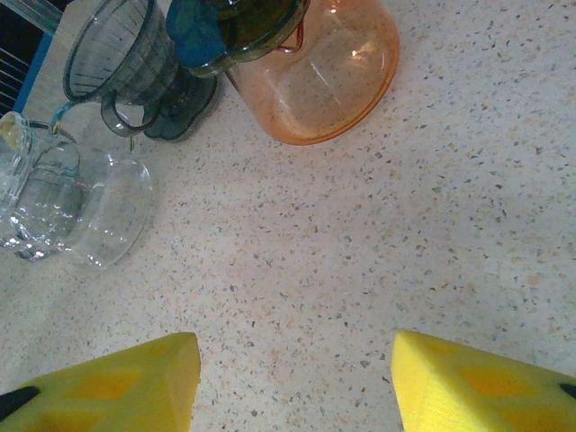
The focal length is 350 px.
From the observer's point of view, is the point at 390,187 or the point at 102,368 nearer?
the point at 102,368

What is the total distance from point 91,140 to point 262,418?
14.36 inches

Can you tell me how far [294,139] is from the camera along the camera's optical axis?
233mm

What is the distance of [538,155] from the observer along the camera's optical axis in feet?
0.528

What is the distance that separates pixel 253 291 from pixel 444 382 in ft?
0.543

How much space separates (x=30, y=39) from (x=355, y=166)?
761mm

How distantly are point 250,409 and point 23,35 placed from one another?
797mm

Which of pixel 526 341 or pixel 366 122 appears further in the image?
pixel 366 122

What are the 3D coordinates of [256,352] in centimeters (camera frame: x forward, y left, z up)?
(20.6, 1.9, -7.8)

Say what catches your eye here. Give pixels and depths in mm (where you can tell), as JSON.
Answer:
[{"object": "empty smoked-grey dripper", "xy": [135, 63], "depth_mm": 239}, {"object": "orange carafe", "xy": [315, 82], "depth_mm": 247}, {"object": "clear glass", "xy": [109, 211]}]

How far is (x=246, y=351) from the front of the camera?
210mm

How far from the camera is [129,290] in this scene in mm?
285

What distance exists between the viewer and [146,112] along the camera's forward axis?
0.964 ft

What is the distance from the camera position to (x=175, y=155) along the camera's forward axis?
0.309 m

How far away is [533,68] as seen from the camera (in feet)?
0.571

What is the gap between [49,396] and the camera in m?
0.061

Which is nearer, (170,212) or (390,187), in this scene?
(390,187)

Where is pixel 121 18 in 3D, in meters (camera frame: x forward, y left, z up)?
(0.288, 0.138, 0.166)
